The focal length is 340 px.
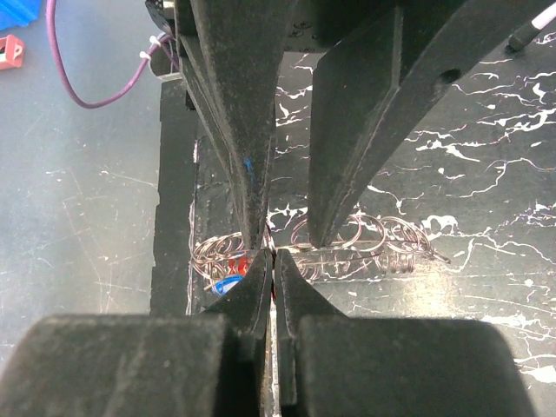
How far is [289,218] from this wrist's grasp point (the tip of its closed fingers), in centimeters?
25.0

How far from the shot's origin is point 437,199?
361 millimetres

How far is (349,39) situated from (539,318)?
33.7cm

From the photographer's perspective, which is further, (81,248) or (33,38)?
(33,38)

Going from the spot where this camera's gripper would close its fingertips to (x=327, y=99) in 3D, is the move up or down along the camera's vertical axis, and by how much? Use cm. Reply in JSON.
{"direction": "up", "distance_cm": 6.1}

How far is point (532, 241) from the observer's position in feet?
1.08

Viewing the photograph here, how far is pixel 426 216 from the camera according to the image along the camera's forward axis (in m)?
0.36

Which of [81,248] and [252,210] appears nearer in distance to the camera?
[252,210]

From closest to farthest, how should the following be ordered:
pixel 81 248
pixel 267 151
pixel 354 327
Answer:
pixel 354 327 < pixel 267 151 < pixel 81 248

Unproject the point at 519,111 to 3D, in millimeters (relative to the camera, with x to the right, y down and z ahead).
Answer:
(257, -107, 360)

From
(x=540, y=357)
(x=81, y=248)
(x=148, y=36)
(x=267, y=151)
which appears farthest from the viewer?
(x=148, y=36)

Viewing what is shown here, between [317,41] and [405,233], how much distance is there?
0.28 metres

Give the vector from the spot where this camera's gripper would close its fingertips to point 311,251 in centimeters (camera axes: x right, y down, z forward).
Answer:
(3.8, 2.4, 23.2)

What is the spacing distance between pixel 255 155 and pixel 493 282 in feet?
1.07

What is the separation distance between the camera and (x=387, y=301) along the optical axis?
0.35 meters

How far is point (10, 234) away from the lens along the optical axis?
509mm

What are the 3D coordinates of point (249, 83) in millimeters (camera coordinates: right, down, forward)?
(-7, -29, 78)

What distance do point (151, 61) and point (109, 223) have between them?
0.827 feet

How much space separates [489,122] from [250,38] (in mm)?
384

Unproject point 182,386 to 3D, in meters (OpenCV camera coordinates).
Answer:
(-0.008, 0.015, 0.029)

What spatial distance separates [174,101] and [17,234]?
31.0 centimetres

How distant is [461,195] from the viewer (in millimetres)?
355

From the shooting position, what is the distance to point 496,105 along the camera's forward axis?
0.37 metres

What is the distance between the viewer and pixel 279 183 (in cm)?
41.3

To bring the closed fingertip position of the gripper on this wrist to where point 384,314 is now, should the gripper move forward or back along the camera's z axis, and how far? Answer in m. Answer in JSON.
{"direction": "forward", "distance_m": 0.198}

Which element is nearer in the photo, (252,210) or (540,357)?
(252,210)

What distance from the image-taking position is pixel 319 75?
131 millimetres
